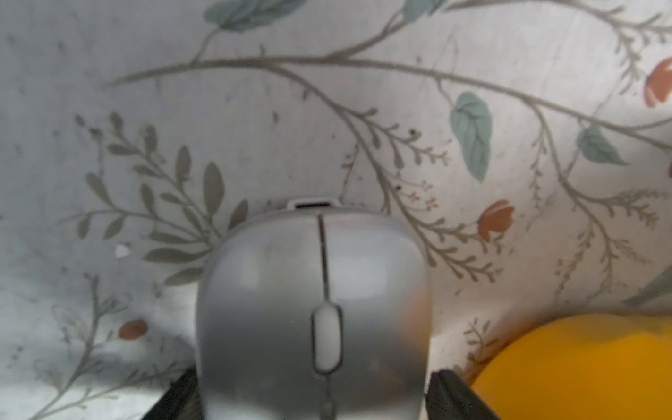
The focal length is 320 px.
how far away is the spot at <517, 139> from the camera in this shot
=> I'd say 85 mm.
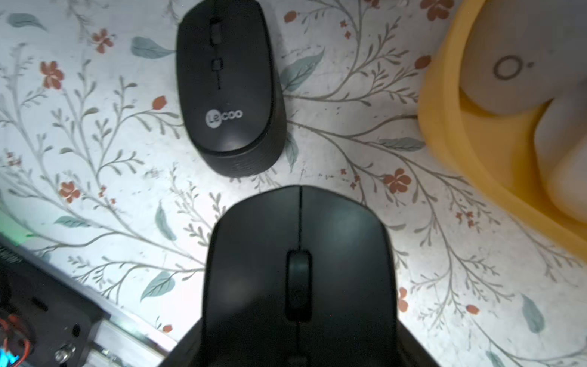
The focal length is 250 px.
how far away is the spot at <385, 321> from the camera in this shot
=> I'd say 72 mm.
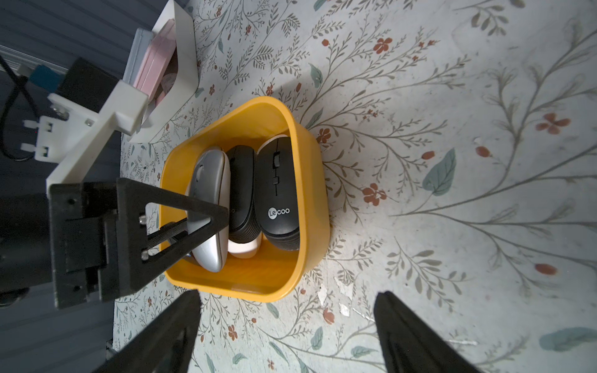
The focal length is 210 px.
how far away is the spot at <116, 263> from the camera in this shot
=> I'd say 124 mm.
